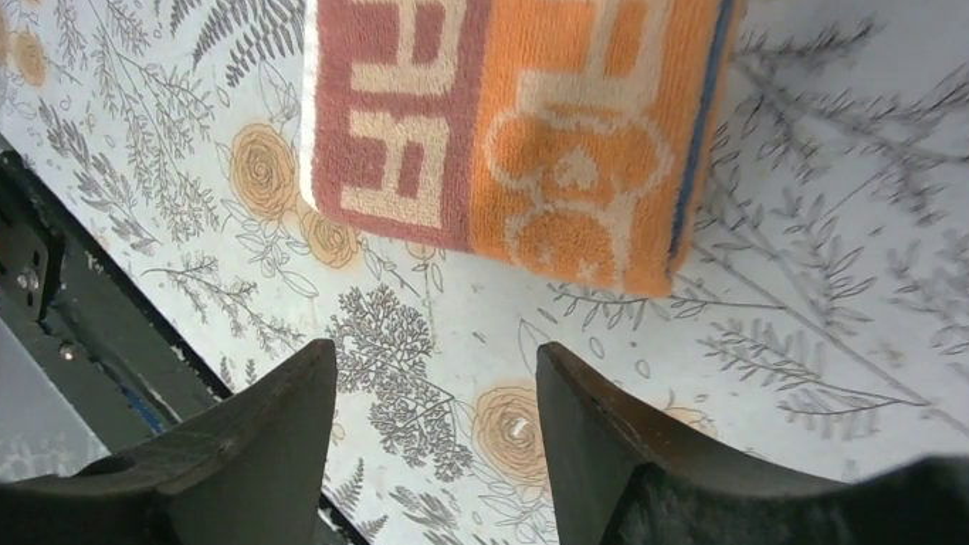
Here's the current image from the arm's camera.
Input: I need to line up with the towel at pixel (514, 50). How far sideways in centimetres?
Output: right 2.2 centimeters
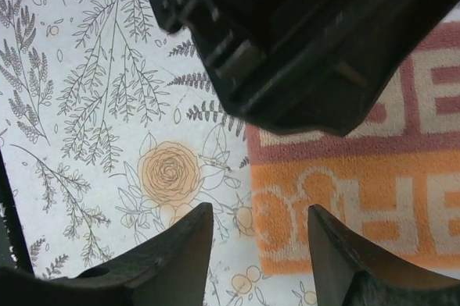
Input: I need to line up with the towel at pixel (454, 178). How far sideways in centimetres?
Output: right 9.8 centimeters
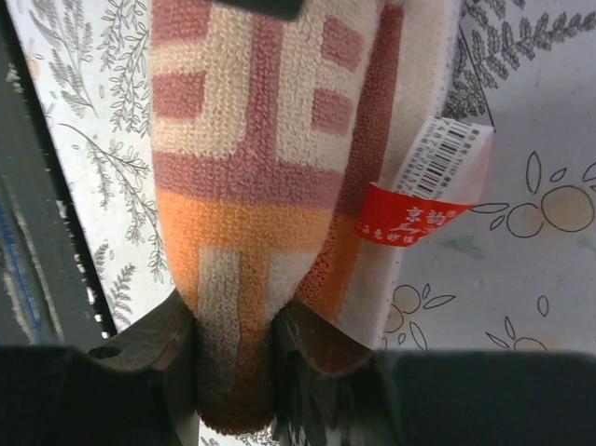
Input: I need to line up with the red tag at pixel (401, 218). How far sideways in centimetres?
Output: right 4.4 centimeters
